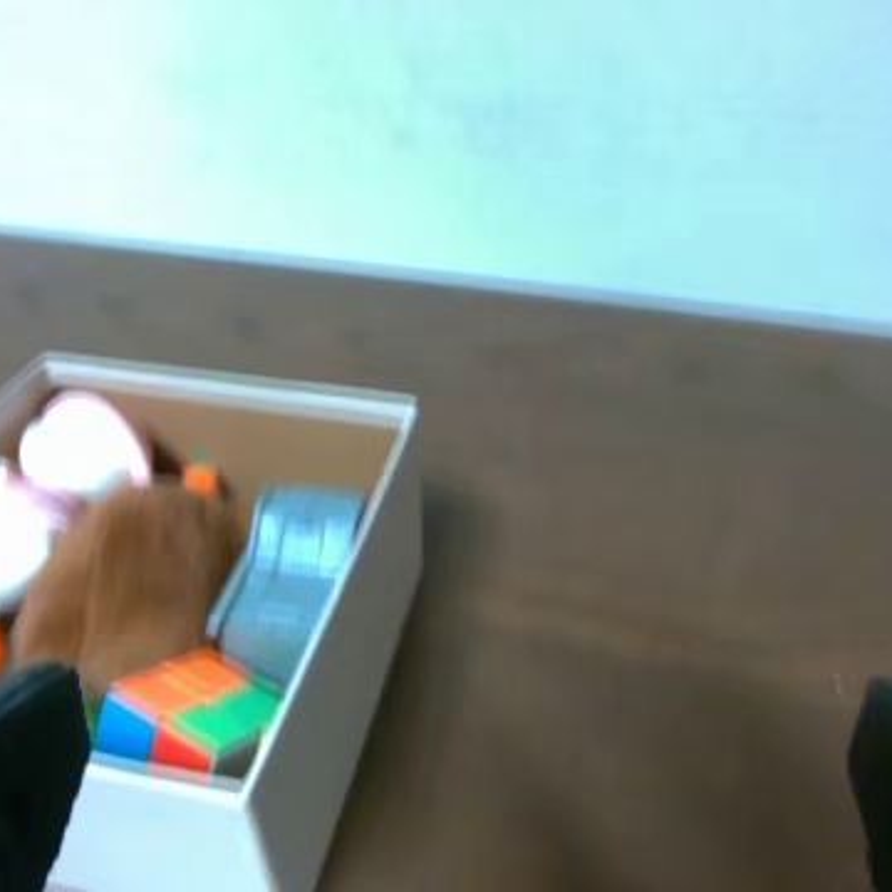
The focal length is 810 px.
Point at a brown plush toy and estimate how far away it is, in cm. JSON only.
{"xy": [125, 590], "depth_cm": 29.1}
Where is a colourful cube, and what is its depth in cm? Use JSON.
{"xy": [184, 714], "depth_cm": 26.1}
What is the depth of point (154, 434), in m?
0.380
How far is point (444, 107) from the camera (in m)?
0.573
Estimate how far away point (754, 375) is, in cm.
55.7
